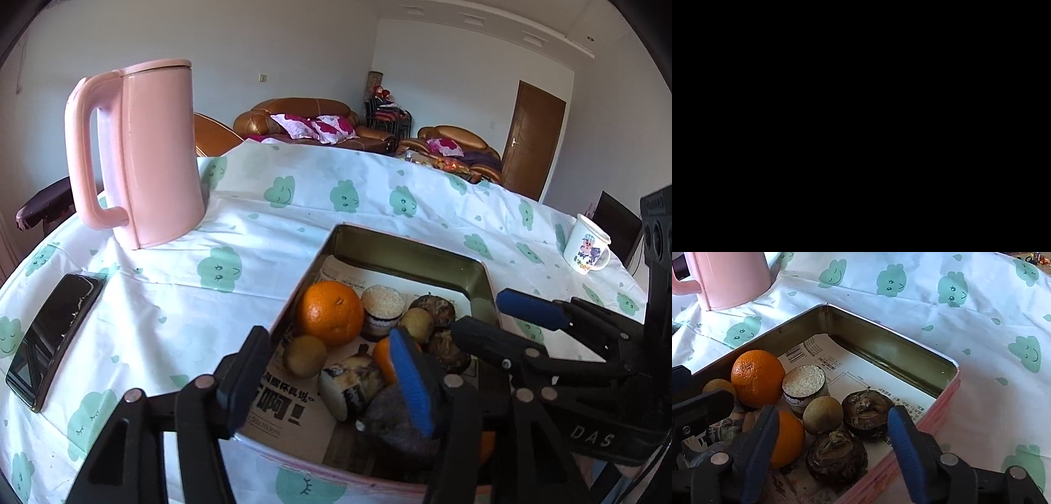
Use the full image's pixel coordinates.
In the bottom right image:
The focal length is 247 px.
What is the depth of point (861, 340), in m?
0.233
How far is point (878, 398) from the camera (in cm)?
16.8
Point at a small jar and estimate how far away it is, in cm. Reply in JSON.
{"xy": [805, 386], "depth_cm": 17.7}
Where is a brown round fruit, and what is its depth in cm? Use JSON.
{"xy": [822, 414], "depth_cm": 15.7}
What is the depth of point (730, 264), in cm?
33.9
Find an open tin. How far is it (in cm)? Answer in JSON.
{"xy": [889, 347], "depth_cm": 20.6}
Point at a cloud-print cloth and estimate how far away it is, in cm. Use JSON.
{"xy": [1009, 320], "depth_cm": 25.8}
